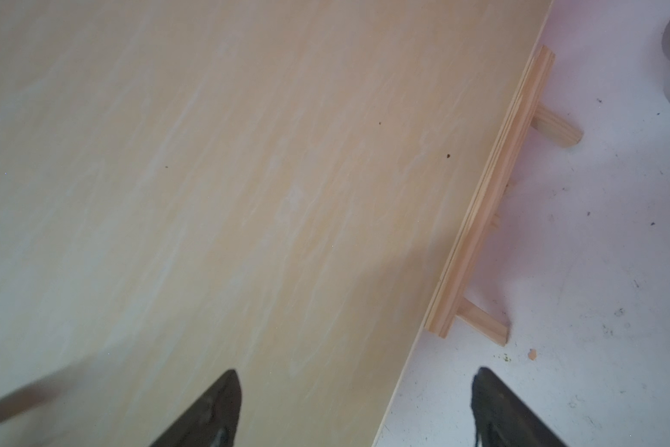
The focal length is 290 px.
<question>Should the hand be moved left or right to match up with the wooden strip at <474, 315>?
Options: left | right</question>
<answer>right</answer>
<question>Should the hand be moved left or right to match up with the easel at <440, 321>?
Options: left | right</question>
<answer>right</answer>
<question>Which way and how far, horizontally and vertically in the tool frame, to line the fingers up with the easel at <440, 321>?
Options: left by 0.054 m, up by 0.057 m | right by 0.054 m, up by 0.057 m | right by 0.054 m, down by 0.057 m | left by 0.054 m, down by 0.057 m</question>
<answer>right by 0.054 m, down by 0.057 m</answer>
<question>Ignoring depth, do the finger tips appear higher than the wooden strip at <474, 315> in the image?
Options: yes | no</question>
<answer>no</answer>
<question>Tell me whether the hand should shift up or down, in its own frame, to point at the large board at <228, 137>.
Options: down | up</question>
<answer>up</answer>
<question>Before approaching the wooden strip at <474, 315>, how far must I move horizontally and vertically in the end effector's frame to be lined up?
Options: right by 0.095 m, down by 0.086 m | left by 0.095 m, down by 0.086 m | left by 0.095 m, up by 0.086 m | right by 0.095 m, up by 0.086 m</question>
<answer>right by 0.095 m, down by 0.086 m</answer>
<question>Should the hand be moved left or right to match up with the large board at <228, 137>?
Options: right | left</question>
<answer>left</answer>
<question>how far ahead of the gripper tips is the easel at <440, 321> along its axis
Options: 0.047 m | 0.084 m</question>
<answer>0.084 m</answer>
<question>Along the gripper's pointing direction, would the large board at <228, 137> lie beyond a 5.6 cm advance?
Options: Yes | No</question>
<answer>Yes</answer>
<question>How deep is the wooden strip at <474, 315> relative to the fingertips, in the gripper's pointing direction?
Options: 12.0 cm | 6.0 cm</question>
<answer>12.0 cm</answer>
